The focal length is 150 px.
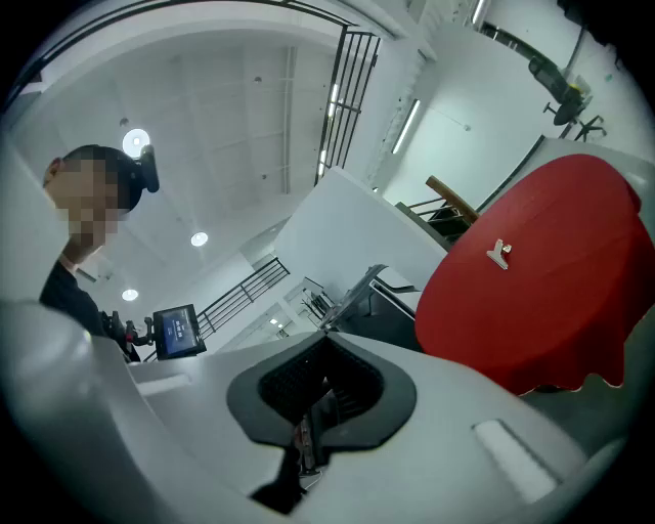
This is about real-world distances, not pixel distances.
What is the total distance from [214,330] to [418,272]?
18.349 feet

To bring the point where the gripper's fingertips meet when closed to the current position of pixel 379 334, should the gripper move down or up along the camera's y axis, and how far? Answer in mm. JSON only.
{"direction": "down", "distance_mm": 501}

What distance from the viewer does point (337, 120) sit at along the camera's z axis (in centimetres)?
263.5

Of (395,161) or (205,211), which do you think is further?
(205,211)

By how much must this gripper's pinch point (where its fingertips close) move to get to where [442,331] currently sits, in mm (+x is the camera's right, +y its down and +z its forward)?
(425, 220, 354)

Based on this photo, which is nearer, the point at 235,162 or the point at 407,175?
the point at 407,175

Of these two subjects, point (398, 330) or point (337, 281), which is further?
point (337, 281)

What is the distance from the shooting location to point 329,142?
10.178 feet

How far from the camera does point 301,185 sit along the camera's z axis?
673.6cm

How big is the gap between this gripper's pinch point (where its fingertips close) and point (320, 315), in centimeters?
378.9

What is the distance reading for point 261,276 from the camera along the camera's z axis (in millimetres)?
5040

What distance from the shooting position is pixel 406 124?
2.26m

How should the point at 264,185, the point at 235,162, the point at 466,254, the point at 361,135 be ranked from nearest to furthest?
the point at 466,254
the point at 361,135
the point at 235,162
the point at 264,185

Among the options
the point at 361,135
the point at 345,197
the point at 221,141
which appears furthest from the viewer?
the point at 221,141

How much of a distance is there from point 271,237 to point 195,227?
113.34 inches

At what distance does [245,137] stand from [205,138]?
120.8cm

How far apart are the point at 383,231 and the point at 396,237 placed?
14.9cm

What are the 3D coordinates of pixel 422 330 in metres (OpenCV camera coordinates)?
(0.413, 0.324, 0.585)

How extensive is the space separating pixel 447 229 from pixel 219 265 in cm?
678.2

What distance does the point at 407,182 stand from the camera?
3.46m

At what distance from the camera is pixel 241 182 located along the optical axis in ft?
15.57

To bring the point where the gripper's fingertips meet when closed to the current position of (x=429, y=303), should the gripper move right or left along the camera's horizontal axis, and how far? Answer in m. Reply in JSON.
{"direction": "right", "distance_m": 0.534}

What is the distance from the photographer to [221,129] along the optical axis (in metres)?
3.06

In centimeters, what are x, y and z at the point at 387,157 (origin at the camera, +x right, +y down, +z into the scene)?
(150.0, -255.0, 341.1)

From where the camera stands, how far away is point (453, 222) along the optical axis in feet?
7.20

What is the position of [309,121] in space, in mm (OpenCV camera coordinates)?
(-684, -4886, 4493)

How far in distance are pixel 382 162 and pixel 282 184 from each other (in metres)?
4.33
